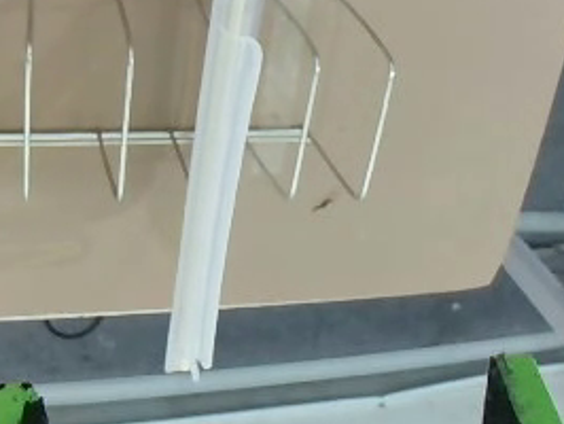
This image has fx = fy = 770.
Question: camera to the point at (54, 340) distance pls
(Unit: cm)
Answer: 156.3

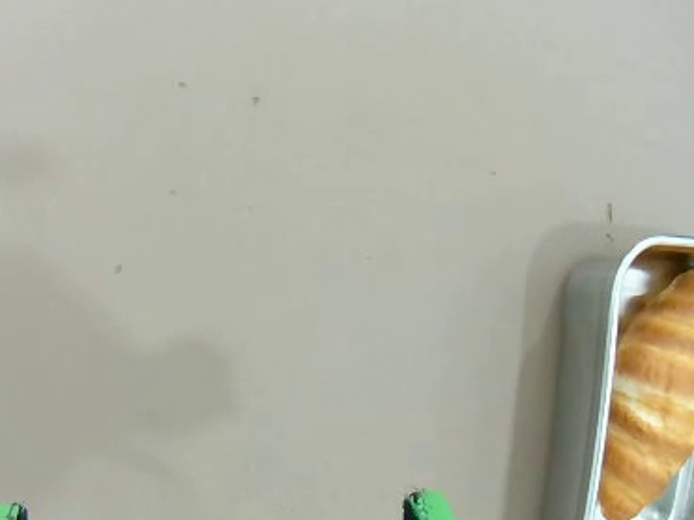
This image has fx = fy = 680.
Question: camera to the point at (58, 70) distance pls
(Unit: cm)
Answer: 27.6

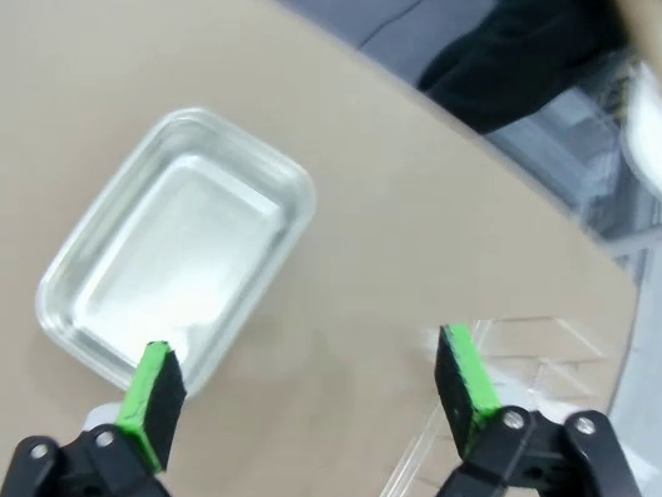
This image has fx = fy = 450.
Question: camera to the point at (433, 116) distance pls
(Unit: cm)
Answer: 43.5

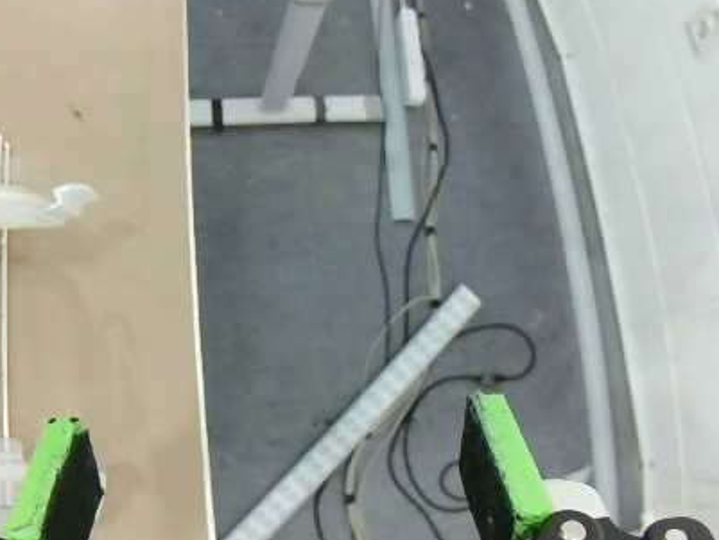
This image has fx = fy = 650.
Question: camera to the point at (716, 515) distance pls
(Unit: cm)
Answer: 112.2

